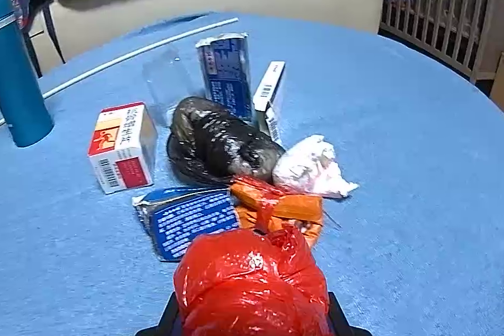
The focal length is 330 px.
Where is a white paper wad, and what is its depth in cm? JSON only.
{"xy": [312, 167], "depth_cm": 24.8}
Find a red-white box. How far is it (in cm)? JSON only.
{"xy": [121, 153], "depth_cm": 26.0}
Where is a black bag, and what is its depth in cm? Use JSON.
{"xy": [218, 139], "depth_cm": 26.9}
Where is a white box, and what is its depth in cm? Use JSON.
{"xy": [269, 91], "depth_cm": 31.1}
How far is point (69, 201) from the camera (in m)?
0.286
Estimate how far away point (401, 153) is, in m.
0.308
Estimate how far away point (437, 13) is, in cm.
153.9
